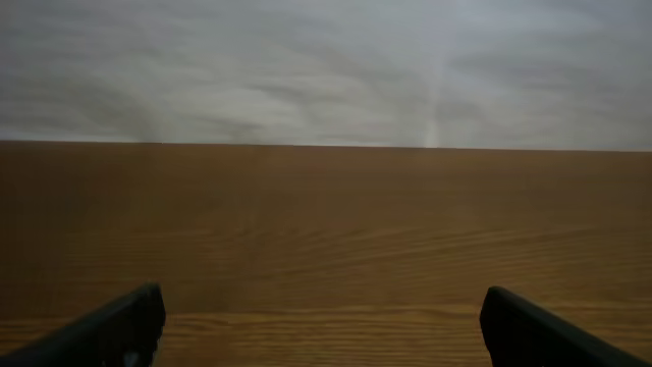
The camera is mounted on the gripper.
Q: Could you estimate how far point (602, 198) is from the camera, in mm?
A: Somewhere near 518 mm.
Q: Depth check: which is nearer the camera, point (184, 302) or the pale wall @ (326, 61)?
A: Point (184, 302), it seems.
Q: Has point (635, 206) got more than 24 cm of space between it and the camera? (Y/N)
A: Y
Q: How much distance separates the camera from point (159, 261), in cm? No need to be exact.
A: 35 cm or so.
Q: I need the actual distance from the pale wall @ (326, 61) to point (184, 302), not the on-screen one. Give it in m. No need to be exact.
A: They're about 0.44 m apart.
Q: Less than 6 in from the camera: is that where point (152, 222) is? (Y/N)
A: N
